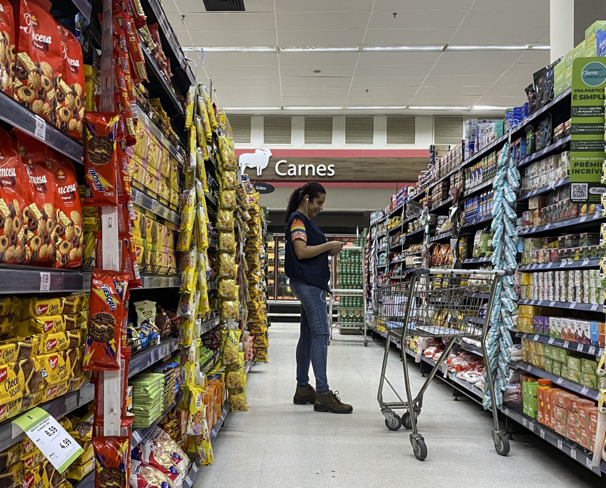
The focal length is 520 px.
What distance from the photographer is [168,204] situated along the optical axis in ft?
7.57

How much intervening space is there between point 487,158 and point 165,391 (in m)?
3.21

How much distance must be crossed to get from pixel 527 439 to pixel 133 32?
3.30 meters

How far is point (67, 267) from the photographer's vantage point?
4.27ft

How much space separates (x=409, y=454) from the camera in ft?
9.92

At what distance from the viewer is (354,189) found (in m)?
12.6

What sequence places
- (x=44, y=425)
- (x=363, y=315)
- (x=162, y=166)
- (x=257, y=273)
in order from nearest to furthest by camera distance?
(x=44, y=425) < (x=162, y=166) < (x=257, y=273) < (x=363, y=315)

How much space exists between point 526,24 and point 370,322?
5.45 meters

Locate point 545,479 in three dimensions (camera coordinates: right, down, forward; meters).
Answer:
(1.24, 1.21, 2.64)

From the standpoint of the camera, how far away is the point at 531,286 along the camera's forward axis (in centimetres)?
330

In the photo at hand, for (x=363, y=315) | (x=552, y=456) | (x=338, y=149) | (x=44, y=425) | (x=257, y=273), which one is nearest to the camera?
(x=44, y=425)

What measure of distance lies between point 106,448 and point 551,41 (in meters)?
4.58

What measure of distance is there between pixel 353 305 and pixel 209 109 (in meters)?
7.14

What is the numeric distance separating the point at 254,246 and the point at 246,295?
795mm

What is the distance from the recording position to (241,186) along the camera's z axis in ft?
14.2

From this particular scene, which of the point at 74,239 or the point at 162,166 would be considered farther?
the point at 162,166

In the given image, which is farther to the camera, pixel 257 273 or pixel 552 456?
pixel 257 273

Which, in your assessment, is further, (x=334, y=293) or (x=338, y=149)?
(x=338, y=149)

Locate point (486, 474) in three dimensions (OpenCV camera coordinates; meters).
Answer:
(0.96, 1.20, 2.70)

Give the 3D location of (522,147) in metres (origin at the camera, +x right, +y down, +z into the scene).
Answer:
(1.48, -0.65, 3.50)

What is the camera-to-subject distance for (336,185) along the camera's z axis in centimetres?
1226

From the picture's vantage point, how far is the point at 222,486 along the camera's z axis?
8.10ft

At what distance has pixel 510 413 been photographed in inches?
130
